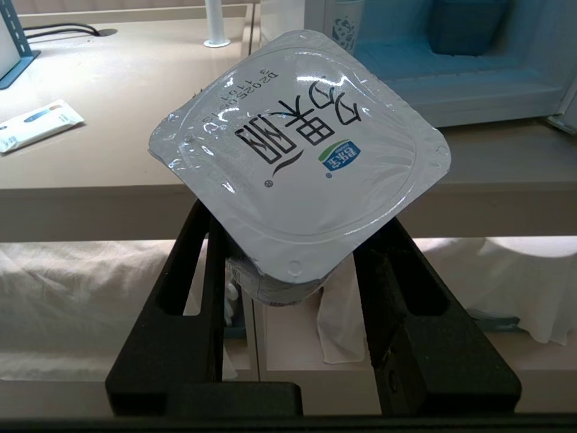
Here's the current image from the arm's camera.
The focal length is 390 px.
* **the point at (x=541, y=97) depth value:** 54 cm
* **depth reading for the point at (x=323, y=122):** 10 cm
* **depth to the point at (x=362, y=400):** 88 cm
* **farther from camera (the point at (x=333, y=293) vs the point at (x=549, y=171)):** the point at (x=333, y=293)
